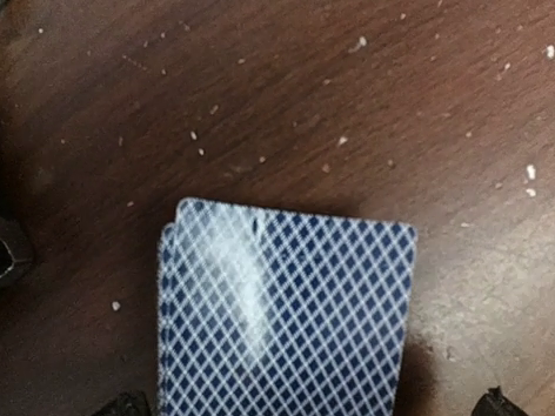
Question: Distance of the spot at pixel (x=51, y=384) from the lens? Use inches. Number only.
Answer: 4.5

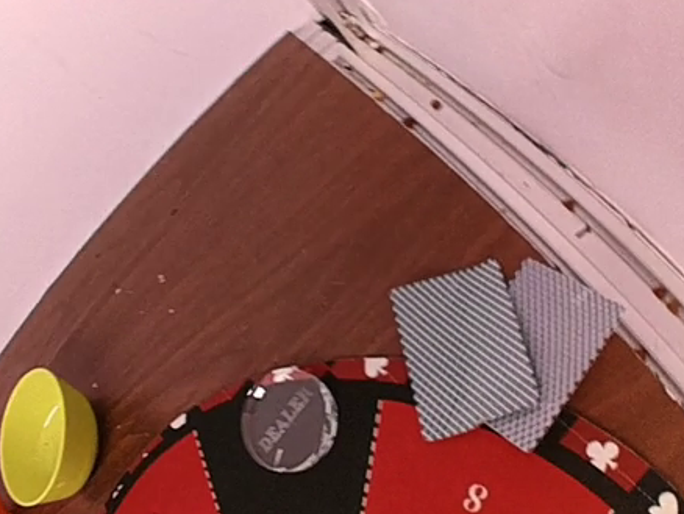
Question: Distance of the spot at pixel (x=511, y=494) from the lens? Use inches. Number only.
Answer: 8.8

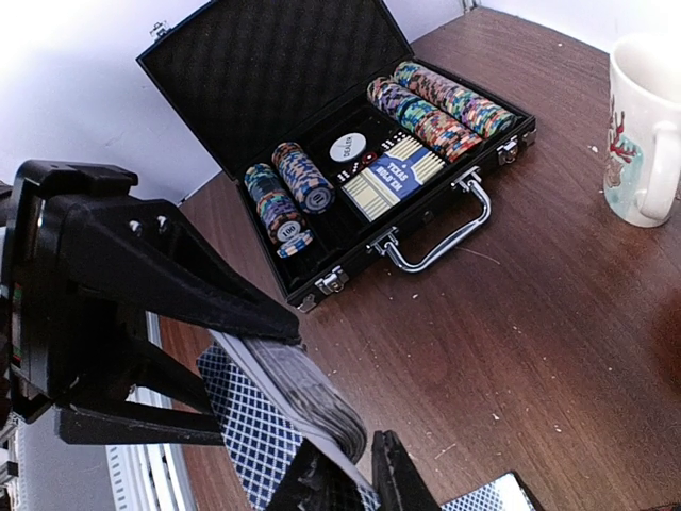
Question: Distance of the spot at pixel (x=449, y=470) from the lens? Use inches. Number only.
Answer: 8.6

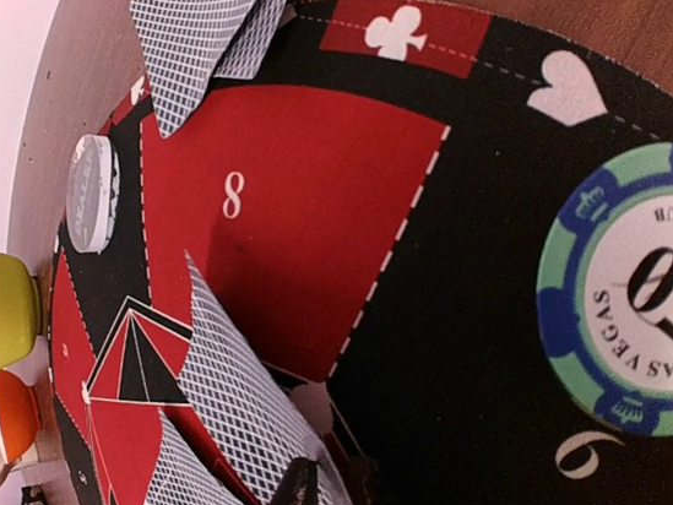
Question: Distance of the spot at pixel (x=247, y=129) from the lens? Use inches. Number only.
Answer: 4.5

